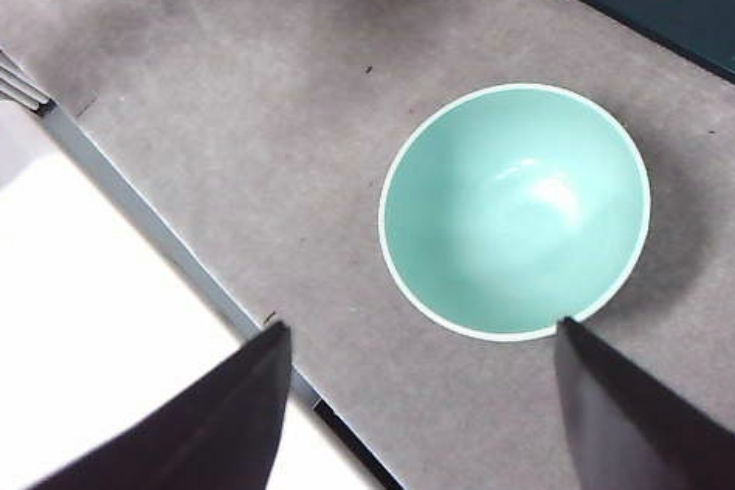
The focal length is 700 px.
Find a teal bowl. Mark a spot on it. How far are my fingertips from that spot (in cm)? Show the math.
Where the fingertips would meet: pixel (427, 342), depth: about 12.3 cm
Teal bowl: pixel (514, 208), depth: about 36.2 cm
Forward = object depth - fingertip depth = 36.2 - 12.3 = 23.9 cm
Right of the fingertips: about 4.7 cm
Down from the fingertips: about -1.2 cm
Distance = sqrt(forward^2 + right^2 + down^2) = sqrt(23.9^2 + 4.7^2 + (-1.2)^2) = 24.4 cm
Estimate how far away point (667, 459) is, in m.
0.08
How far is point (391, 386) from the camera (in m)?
0.35
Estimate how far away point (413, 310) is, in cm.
36.1
